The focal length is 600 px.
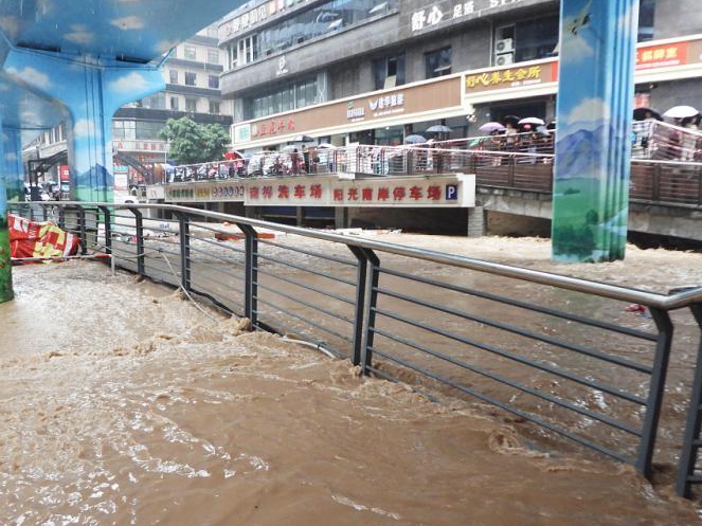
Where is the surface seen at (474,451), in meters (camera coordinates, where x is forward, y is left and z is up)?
(2.57, -0.53, -0.81)

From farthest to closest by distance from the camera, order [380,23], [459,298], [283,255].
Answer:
1. [380,23]
2. [283,255]
3. [459,298]

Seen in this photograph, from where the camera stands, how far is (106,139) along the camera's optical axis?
16.0 m

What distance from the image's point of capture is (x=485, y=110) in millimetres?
23496

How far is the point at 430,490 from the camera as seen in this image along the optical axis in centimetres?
220

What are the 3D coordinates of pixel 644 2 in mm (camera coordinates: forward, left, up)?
(19941, -9540, 8464)

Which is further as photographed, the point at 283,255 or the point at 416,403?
the point at 283,255

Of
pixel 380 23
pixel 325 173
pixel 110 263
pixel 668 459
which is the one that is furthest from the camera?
pixel 380 23

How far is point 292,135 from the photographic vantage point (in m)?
32.5

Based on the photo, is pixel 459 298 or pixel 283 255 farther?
pixel 283 255

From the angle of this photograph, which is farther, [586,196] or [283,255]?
[283,255]

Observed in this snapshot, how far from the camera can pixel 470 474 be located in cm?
234

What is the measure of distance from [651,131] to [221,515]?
1328cm

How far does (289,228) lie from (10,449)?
207cm

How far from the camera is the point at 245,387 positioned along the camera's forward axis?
3.35 metres

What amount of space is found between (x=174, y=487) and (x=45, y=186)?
34083 millimetres

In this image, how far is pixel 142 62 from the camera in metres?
16.0

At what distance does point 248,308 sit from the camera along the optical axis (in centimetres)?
493

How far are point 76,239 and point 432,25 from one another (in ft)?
63.8

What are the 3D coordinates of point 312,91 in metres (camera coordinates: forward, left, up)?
(32.74, 2.06, 9.22)

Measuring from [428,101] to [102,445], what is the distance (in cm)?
2390

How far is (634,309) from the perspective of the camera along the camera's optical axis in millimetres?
6288

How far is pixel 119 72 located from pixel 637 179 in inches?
499
